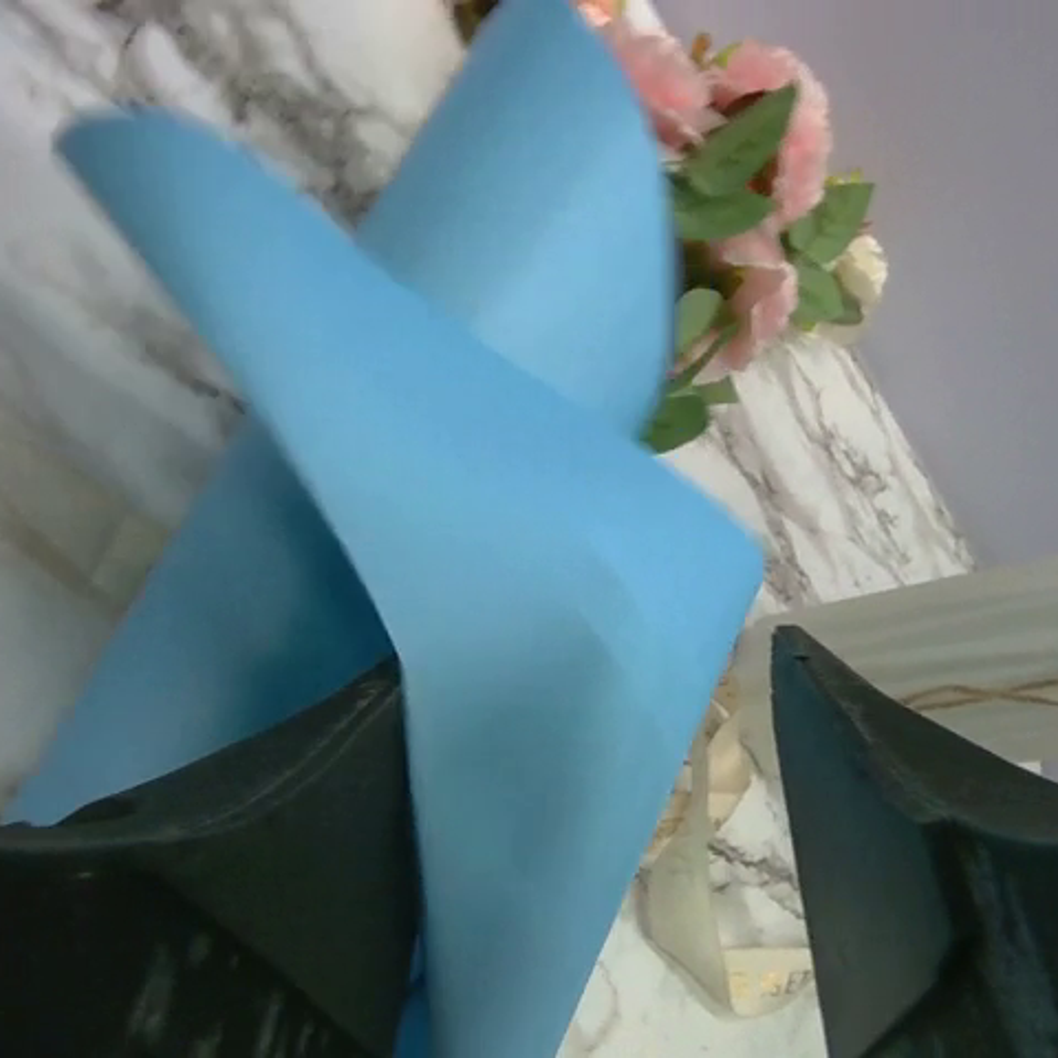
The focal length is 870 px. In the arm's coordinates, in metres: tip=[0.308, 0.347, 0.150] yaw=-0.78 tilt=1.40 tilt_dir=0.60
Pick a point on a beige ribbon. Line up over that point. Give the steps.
Beige ribbon: at (750, 981)
Spot straight below the gripper: (609, 648)
Offset right in the picture ≈ 0.235 m
Offset up in the picture ≈ -0.060 m
Picture right, in the arm's axes = (cos(yaw), sin(yaw)) = (cos(-0.78), sin(-0.78)) = (0.711, -0.703)
Picture up, in the arm's axes = (-sin(yaw), cos(yaw)) = (0.703, 0.711)
Move = offset right · picture right + offset up · picture up = 0.235 · (0.711, -0.703) + (-0.060) · (0.703, 0.711) = (0.125, -0.208) m
Goal = tip + move = (0.308, 0.347) + (0.125, -0.208) = (0.433, 0.139) m
Distance to move = √(0.125² + (-0.208)²) = 0.243 m
Lined up already (within 0.02 m)? 0.243 ≥ 0.02, so no
